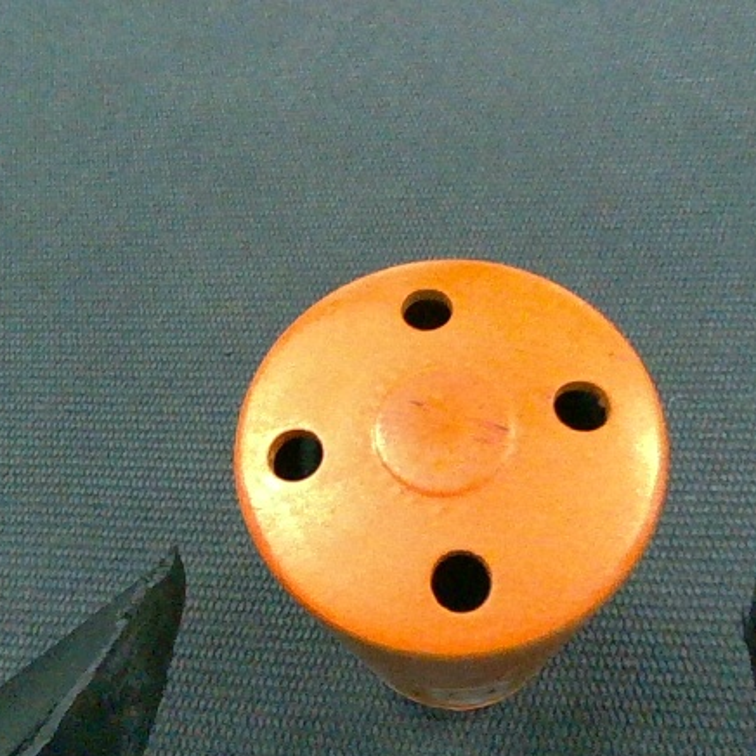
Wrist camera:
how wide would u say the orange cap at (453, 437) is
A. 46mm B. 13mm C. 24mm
A

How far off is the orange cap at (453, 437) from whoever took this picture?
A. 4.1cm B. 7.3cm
B

